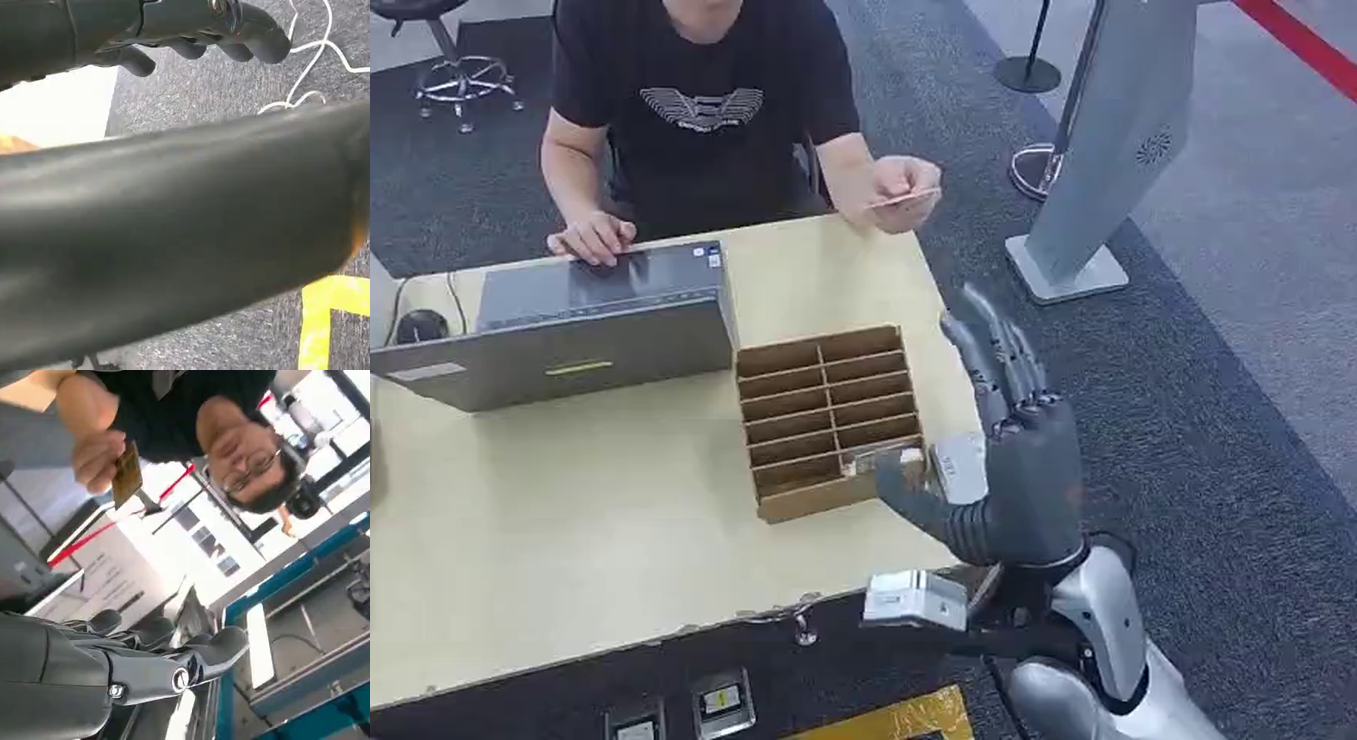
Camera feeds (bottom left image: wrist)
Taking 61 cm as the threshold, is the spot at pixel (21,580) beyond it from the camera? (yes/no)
yes

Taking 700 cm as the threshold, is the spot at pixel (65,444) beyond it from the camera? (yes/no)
no

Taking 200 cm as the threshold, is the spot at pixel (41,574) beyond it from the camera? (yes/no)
no

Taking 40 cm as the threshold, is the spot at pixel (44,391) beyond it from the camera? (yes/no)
yes

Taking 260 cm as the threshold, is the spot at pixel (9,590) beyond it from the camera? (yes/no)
no

